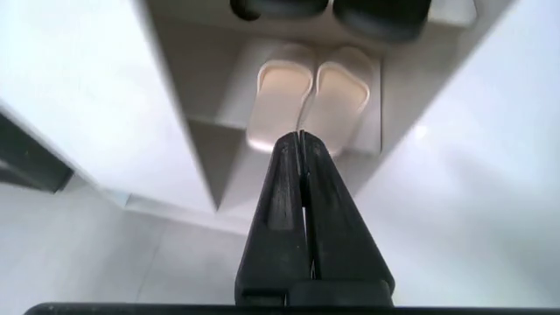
The camera depth at the surface at (x=64, y=296) is 641 mm.
The surface at (x=211, y=234) appears at a camera distance of 706 mm.
The z-distance from the camera to the surface at (x=203, y=294) is 648 mm.
Measured in 3D, the distance from the surface at (x=64, y=296) to the surface at (x=211, y=234) is 345 mm.
